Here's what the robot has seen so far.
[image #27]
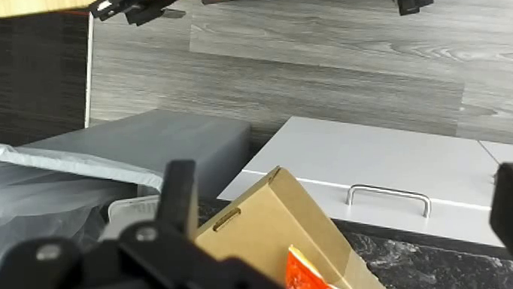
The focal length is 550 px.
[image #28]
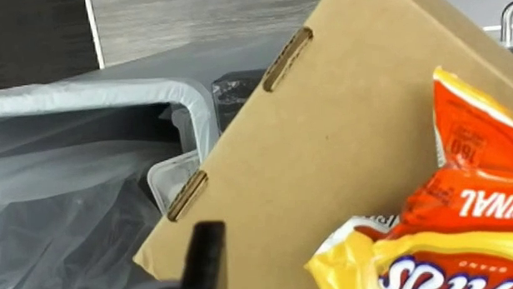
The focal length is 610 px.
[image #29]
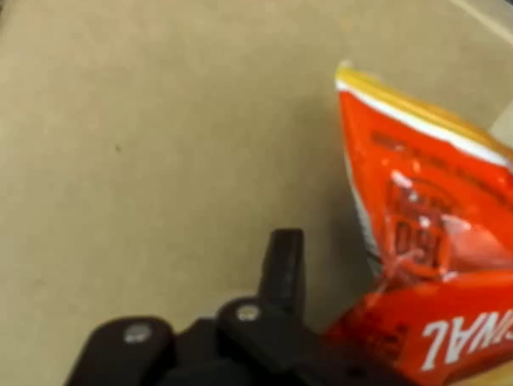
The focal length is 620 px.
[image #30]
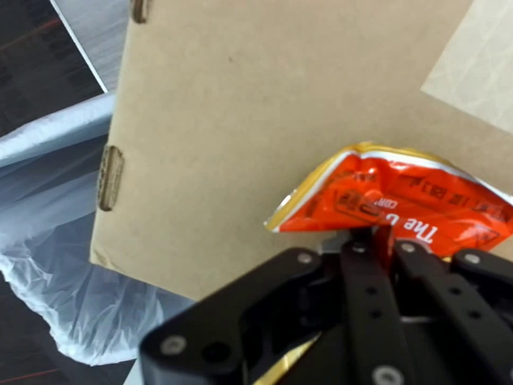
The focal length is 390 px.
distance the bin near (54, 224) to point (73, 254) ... 0.06 m
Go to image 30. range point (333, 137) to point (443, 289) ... 0.09 m
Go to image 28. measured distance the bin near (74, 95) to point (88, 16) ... 0.83 m
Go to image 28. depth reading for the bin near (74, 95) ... 0.62 m
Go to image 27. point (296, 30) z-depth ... 1.47 m
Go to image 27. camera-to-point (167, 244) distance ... 0.11 m
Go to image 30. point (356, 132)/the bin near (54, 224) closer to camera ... point (356, 132)
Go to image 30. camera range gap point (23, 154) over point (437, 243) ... 0.40 m
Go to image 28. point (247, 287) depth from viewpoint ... 0.35 m
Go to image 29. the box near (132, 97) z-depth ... 0.16 m
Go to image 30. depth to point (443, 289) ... 0.09 m
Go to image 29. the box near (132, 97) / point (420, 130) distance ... 0.07 m
